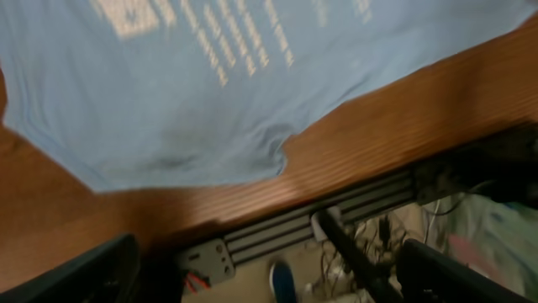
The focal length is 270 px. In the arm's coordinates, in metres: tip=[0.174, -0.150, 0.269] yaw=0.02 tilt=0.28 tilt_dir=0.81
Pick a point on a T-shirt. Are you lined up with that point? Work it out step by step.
T-shirt: at (165, 88)
Where the gripper would land: (226, 124)
Gap right in the picture ≈ -0.075 m
Gap up in the picture ≈ 0.047 m
Picture right, in the arm's axes = (cos(yaw), sin(yaw)) = (cos(0.02), sin(0.02)) = (1.000, 0.020)
Picture up, in the arm's axes = (-sin(yaw), cos(yaw)) = (-0.020, 1.000)
Move = gap right · picture right + gap up · picture up = -0.075 · (1.000, 0.020) + 0.047 · (-0.020, 1.000) = (-0.076, 0.045) m
New position = tip + move = (0.174, -0.150) + (-0.076, 0.045) = (0.098, -0.105) m
Distance to move = √((-0.076)² + 0.045²) = 0.088 m
Lined up (within 0.02 m)? 0.088 ≥ 0.02, so no
